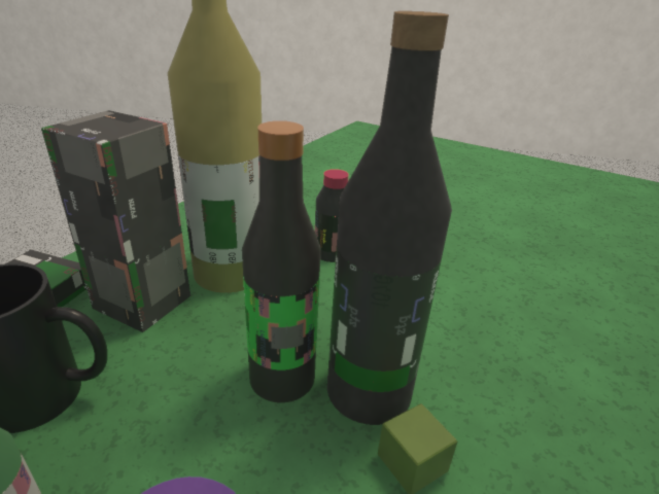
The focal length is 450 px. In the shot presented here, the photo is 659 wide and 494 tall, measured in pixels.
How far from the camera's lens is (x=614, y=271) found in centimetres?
59.8

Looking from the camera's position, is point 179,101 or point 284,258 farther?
point 179,101

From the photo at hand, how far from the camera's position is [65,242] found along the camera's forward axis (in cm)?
183.7

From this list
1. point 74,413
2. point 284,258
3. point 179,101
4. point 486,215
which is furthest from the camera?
point 486,215

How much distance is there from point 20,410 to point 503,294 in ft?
1.611

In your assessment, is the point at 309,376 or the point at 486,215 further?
the point at 486,215

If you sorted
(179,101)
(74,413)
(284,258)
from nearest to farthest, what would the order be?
(284,258)
(74,413)
(179,101)

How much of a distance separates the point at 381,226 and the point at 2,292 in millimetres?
314

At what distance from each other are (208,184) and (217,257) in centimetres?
8.6

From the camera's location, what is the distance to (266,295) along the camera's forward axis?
32.9 centimetres

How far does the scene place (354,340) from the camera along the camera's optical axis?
0.334 m

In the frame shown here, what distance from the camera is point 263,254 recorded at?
31.6 cm

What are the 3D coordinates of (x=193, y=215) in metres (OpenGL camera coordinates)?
(-0.145, 0.033, -0.473)

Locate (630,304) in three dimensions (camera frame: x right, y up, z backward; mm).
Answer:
(351, -67, -538)

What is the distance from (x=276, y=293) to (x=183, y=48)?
0.241 meters

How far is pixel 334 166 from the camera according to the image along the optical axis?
2.861 ft

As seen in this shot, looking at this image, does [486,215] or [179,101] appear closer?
[179,101]

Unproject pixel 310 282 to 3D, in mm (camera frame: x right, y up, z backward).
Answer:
(-14, -26, -335)

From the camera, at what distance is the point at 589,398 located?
41.2 cm

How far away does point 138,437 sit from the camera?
35.1cm

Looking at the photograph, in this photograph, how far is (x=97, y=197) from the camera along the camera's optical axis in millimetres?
383

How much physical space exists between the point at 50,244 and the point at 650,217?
1.980m

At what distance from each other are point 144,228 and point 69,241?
1.698 m
